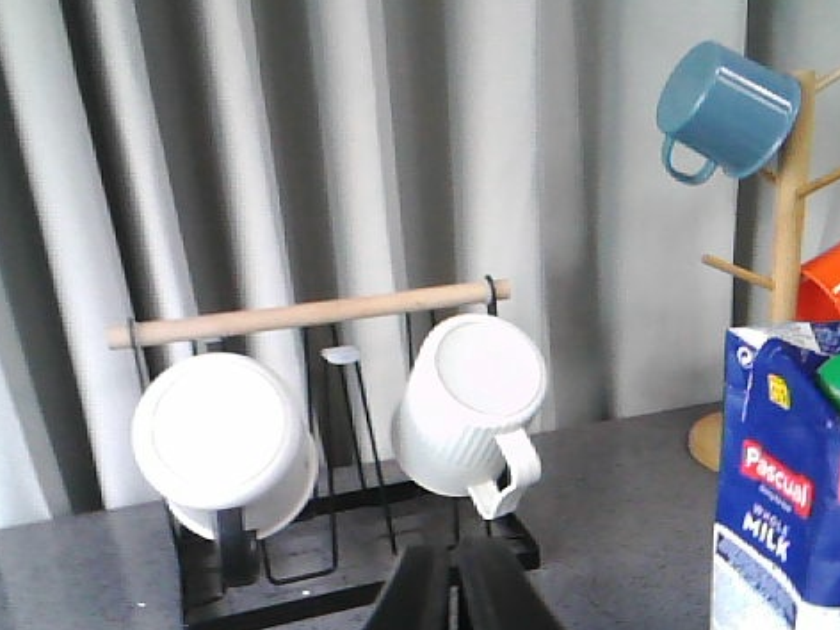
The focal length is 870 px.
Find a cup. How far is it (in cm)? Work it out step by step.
Position in the image: (479, 379)
Opposite edges: (406, 385), (523, 430)
Span in pixels = √((523 − 406)² + (430 − 385)²) = 125 px
Real span ≈ 7.4 cm
Depth = focal length × real span / span in pixels = 870 × 7.4 / 125 = 51.5 cm
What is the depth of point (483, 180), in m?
0.683
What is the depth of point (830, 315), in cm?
65.9
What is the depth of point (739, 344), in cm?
35.6
